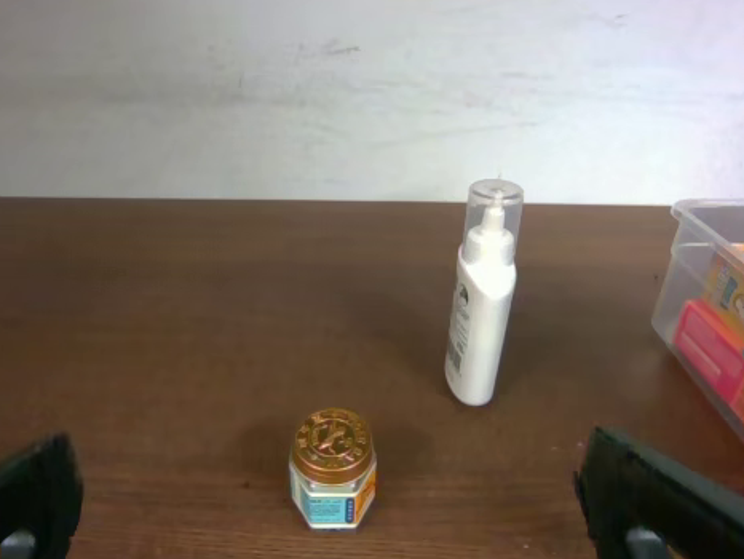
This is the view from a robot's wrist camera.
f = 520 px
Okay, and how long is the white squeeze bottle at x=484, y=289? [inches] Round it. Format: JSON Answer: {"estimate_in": 6}
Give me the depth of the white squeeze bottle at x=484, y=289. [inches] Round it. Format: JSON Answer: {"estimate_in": 12}
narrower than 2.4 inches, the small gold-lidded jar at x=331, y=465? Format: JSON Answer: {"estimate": true}
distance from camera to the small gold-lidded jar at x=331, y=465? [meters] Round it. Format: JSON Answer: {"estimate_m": 0.25}
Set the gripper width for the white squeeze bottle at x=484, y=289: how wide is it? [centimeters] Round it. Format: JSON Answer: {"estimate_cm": 3}
